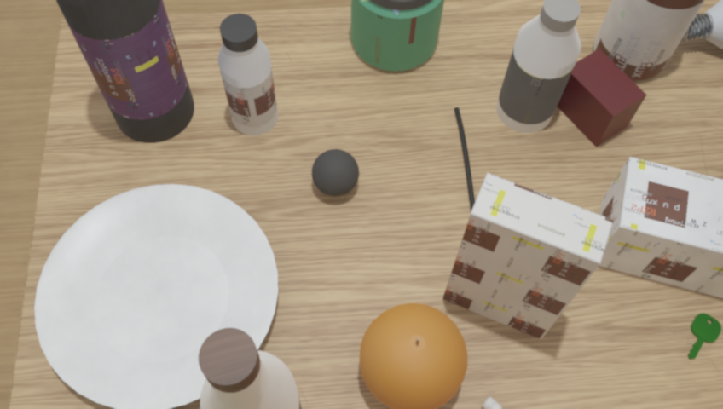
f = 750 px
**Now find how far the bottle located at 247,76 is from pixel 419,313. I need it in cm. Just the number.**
24.6

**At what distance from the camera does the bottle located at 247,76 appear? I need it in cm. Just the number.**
63.7

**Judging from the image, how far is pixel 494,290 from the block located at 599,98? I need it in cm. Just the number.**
21.8

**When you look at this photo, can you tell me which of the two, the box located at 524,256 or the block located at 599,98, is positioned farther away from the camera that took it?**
block

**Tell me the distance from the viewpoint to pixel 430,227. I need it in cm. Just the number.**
67.6

